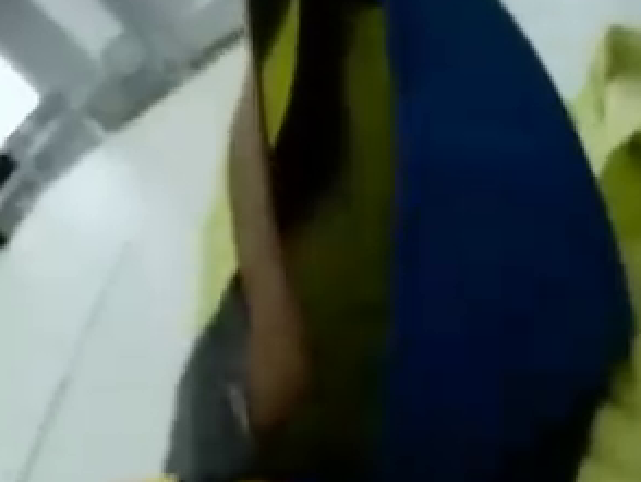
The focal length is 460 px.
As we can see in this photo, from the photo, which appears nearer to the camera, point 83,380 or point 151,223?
point 83,380

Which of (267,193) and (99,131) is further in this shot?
(99,131)

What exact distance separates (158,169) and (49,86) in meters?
4.441

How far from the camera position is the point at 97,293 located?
0.410 metres

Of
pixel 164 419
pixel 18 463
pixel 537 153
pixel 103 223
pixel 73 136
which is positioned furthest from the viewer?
pixel 73 136

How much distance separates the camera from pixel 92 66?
148.59 inches

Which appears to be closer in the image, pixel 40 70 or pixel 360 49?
pixel 360 49

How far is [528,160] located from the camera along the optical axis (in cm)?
10.6

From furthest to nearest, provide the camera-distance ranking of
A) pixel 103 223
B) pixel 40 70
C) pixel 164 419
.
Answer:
pixel 40 70, pixel 103 223, pixel 164 419

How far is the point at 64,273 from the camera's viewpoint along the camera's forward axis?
0.507 metres

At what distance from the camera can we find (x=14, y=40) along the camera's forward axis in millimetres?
3504

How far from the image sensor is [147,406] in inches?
10.02

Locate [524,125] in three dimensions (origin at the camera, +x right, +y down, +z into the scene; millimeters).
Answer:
(52, -29, 105)

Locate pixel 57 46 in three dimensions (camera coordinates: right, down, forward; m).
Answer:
(-2.339, -1.929, 3.600)

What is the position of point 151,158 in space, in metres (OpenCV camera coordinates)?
(-0.226, -0.117, 0.598)

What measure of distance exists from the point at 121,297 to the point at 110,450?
0.161 m

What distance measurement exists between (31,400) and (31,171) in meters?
2.122

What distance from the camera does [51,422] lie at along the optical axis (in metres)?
0.300

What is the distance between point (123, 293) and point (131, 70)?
130.23 inches

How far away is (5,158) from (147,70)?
1.245m

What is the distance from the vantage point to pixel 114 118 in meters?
3.251

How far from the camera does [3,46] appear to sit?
353.2cm

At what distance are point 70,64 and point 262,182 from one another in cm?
462.9
